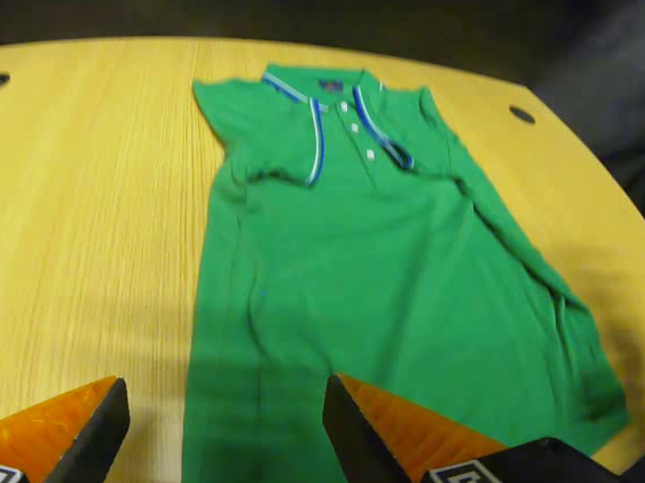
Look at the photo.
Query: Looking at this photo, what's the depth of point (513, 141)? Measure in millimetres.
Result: 510
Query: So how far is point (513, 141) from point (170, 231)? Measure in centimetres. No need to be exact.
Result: 52
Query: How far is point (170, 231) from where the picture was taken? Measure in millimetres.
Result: 252
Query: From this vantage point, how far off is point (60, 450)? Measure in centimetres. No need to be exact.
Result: 7
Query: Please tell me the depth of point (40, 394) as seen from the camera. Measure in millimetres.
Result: 156
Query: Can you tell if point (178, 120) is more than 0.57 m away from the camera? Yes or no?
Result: no
